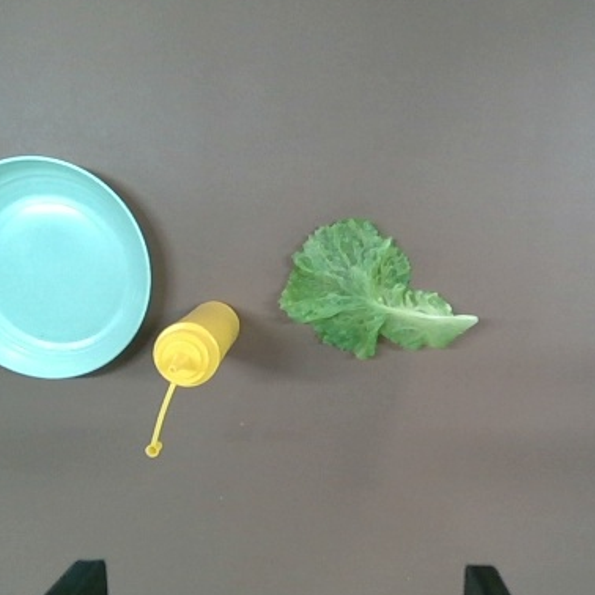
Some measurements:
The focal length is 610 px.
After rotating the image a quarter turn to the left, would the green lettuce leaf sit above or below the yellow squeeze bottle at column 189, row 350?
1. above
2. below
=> 1. above
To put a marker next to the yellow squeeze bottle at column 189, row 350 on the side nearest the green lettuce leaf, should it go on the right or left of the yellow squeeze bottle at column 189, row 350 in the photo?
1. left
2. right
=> 2. right
